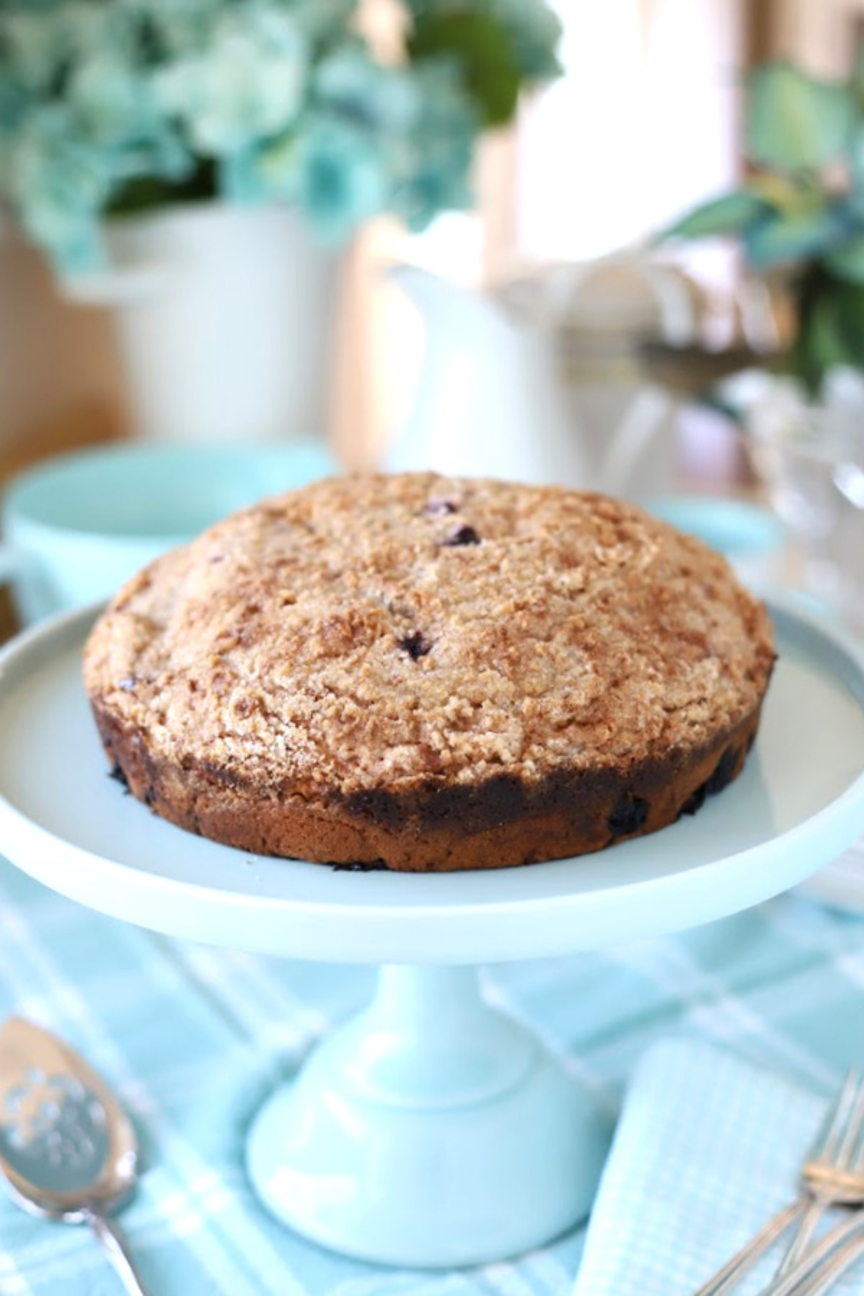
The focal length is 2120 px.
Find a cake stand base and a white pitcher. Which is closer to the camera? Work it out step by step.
Cake stand base: at (429, 1132), depth ~ 75.2 cm
White pitcher: at (527, 395), depth ~ 106.3 cm
Depths: 75.2 < 106.3
Closer: cake stand base
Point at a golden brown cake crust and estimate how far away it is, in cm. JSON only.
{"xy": [431, 676], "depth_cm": 67.4}
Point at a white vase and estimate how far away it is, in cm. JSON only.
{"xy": [221, 323], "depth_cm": 117.7}
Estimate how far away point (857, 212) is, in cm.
111.1
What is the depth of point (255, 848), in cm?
67.2
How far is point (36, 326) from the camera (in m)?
1.212
